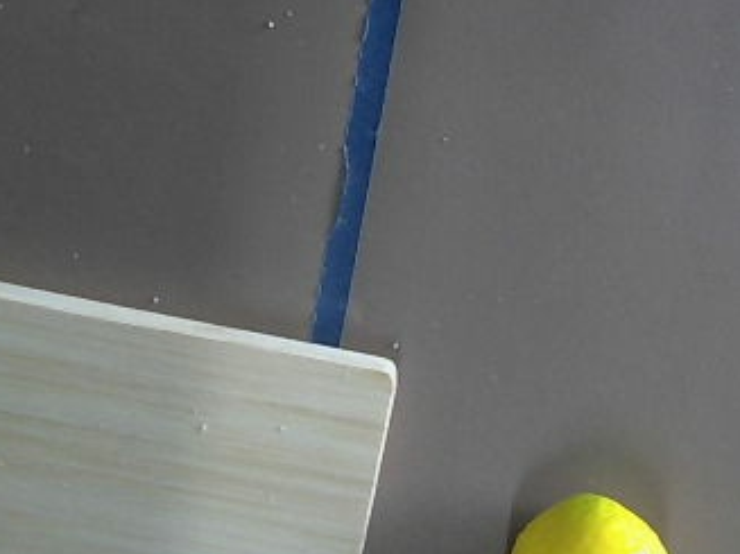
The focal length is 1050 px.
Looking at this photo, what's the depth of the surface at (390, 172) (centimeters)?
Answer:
33.9
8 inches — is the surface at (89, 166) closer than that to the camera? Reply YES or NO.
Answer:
NO
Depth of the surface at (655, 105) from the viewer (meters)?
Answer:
0.331
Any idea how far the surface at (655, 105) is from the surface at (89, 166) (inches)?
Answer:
7.2
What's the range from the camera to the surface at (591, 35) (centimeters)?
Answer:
32.8
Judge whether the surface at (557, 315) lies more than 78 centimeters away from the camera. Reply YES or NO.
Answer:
NO
